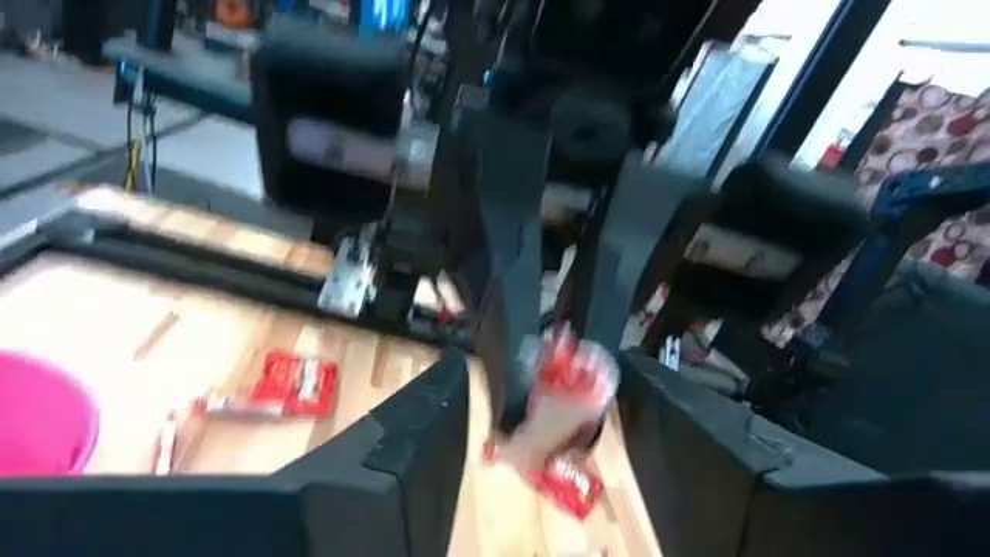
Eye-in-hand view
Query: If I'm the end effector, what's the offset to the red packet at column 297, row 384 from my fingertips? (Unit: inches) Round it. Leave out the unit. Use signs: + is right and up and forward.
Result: (-8, -8, 13)
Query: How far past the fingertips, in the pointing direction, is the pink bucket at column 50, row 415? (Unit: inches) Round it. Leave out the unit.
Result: 6
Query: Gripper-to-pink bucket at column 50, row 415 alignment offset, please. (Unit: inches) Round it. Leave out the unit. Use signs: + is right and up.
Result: (-11, -4)
